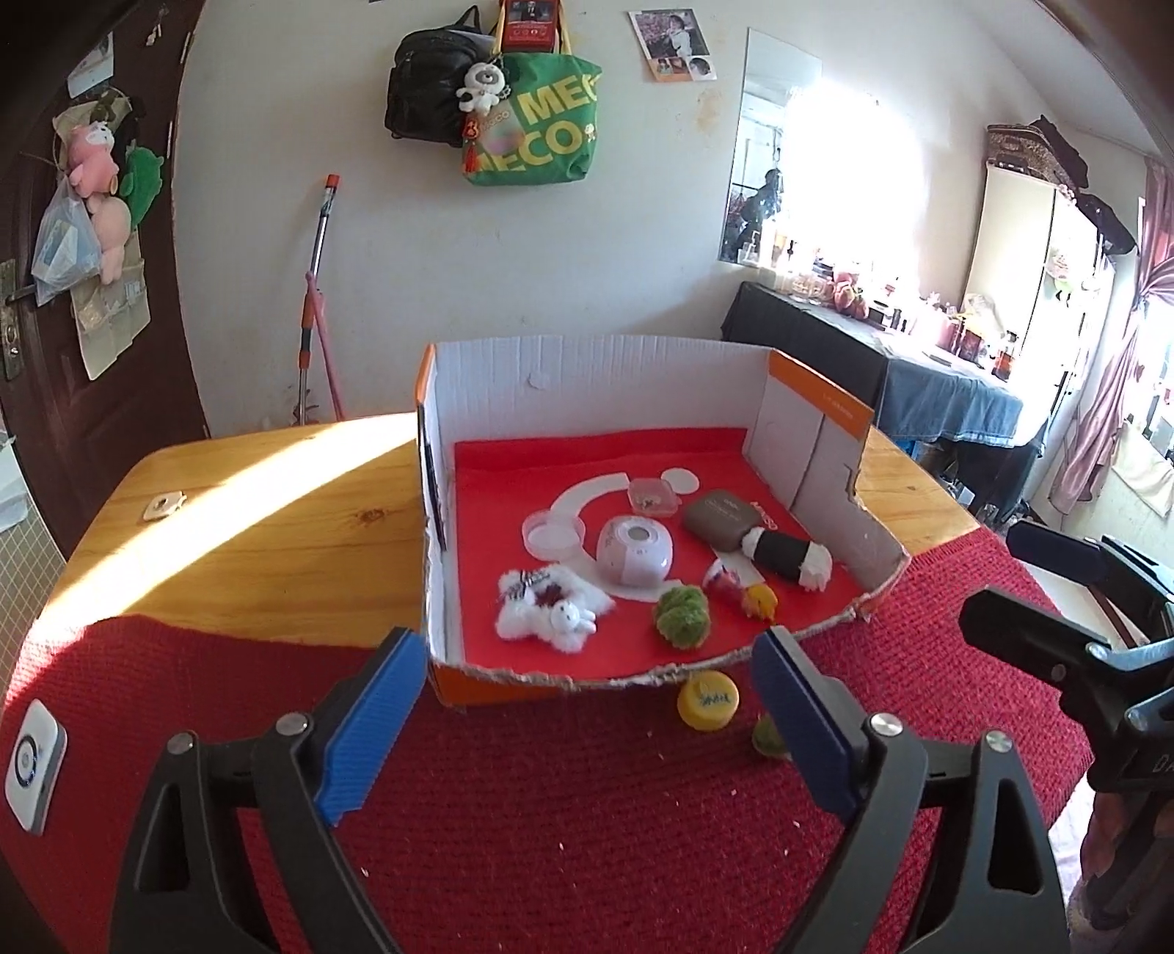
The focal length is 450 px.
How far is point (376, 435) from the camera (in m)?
0.409
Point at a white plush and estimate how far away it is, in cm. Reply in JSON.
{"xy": [547, 606], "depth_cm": 23.2}
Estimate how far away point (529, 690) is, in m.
0.189
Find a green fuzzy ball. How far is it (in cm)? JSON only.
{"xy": [683, 606], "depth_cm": 22.9}
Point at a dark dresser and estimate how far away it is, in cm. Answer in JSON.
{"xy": [876, 360], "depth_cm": 81.0}
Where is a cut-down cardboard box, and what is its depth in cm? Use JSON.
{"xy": [588, 375], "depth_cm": 34.1}
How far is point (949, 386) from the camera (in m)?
0.854
